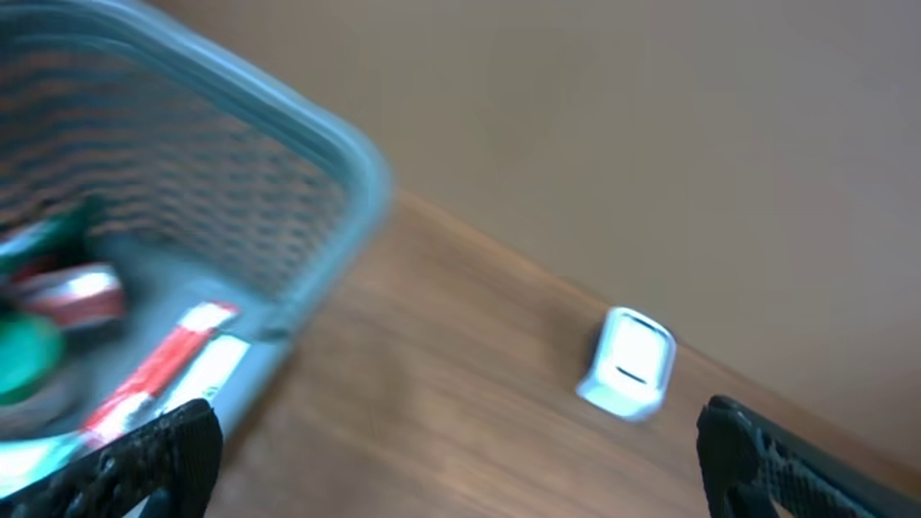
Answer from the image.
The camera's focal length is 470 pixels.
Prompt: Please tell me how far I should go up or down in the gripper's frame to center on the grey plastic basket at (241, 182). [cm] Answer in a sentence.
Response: It's 4.8 centimeters down in the gripper's frame.

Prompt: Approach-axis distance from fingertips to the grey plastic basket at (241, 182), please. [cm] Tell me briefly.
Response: Around 33.2 centimeters forward.

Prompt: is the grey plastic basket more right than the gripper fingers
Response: no

